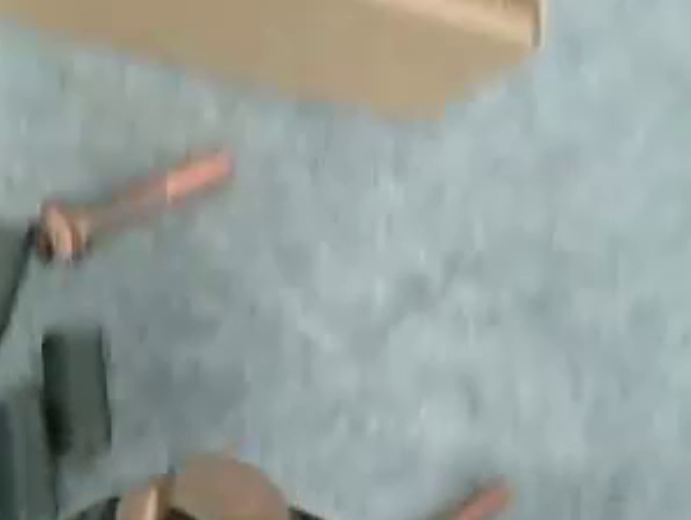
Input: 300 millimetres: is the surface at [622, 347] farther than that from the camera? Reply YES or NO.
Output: YES
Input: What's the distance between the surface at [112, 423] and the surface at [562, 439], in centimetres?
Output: 16.2
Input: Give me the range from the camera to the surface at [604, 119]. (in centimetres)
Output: 37.9
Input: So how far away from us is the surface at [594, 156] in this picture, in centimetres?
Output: 37.6
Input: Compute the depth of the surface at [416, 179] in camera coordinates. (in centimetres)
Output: 33.4
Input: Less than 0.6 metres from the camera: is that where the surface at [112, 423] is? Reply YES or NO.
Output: YES
